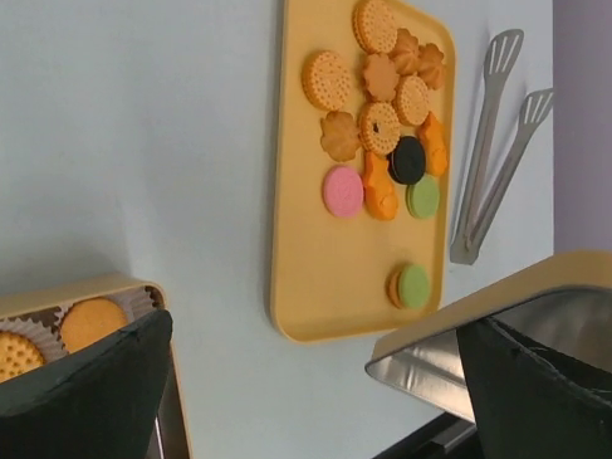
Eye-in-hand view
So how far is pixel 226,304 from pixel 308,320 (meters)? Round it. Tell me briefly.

distance from pixel 226,304 to pixel 308,320 is roughly 0.08 meters

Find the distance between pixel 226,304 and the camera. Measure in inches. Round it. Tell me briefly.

Pixel 226,304 lies at roughly 14 inches from the camera.

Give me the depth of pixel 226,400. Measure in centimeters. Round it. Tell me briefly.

Seen from the camera, pixel 226,400 lies at a depth of 36 centimeters.

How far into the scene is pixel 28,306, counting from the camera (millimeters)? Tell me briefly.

Pixel 28,306 appears at a camera distance of 240 millimeters.

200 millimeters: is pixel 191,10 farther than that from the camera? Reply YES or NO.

YES

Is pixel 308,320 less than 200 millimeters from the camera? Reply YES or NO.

NO

